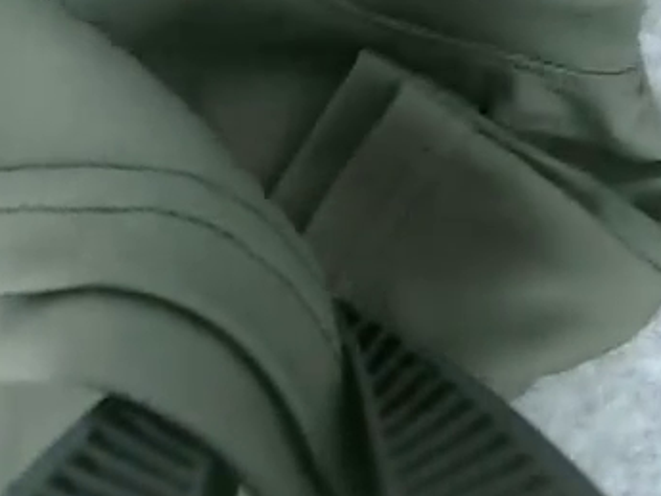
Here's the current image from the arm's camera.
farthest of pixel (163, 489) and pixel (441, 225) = pixel (441, 225)
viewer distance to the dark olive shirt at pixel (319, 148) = 17.5 cm
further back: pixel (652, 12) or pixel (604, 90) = pixel (652, 12)
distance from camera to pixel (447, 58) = 17.1 cm
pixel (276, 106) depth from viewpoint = 17.8 cm
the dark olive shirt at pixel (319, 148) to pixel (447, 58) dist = 3.2 cm
